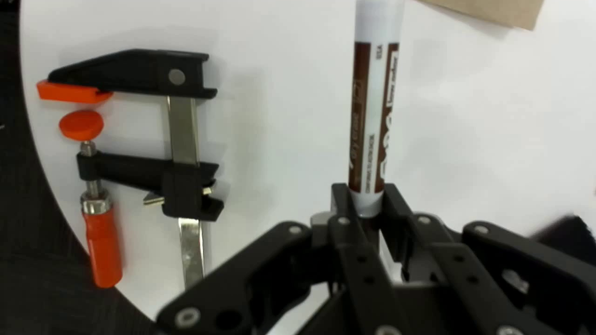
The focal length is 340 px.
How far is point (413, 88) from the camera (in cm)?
23.0
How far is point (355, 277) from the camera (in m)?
0.090
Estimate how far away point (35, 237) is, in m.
1.163
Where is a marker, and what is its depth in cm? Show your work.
Location: (374, 116)
Edge pixels: (351, 107), (392, 109)
Size in the image = sqrt((392 - 351)**2 + (109 - 107)**2) = 41 px
True size ~ 1.5 cm
Distance from the camera = focal length * true size / size in the image = 340 * 1.5 / 41 = 12.4 cm
